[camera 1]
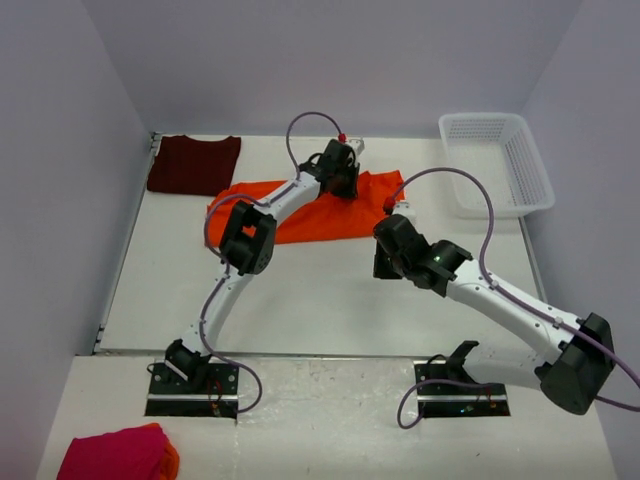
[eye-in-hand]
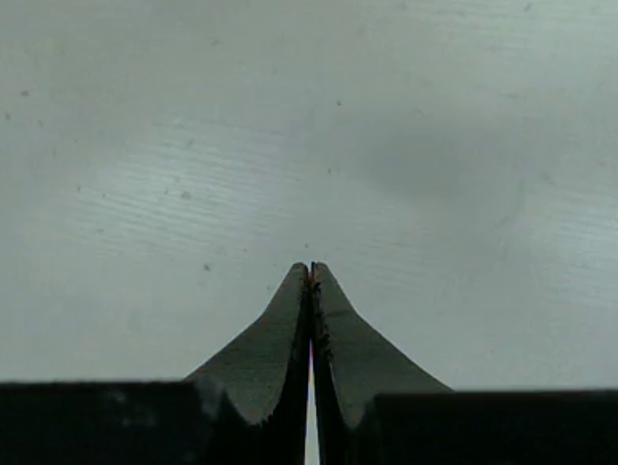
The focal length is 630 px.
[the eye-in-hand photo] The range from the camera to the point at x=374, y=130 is 0.269 metres.
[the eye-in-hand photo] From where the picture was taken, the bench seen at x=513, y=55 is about 0.249 metres away.
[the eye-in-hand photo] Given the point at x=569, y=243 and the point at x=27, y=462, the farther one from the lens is the point at x=569, y=243.
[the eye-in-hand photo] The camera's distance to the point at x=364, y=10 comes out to 0.256 metres.
